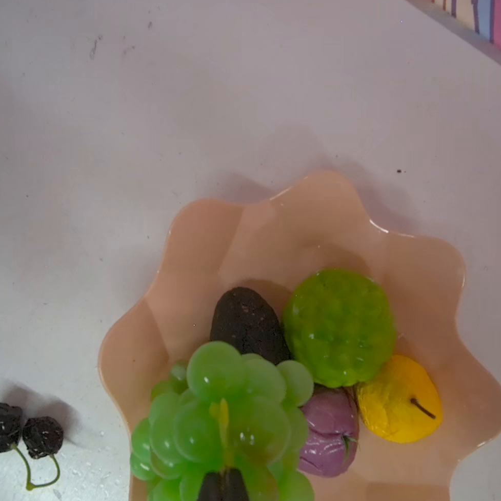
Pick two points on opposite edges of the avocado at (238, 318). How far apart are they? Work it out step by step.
Real size ≈ 4.8 cm
Edge pixels: (214, 311), (283, 332)
Size in the image = √((283 − 214)² + (332 − 311)²) = 72 px
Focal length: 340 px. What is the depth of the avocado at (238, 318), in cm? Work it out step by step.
Depth = focal length × real size / size in the image = 340 × 4.8 / 72 = 22.7 cm
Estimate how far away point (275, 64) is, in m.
0.307
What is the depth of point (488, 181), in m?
0.314
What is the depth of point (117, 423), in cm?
26.0
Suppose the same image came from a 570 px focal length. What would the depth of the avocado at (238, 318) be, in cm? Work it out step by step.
Depth = focal length × real size / size in the image = 570 × 4.8 / 72 = 38.0 cm
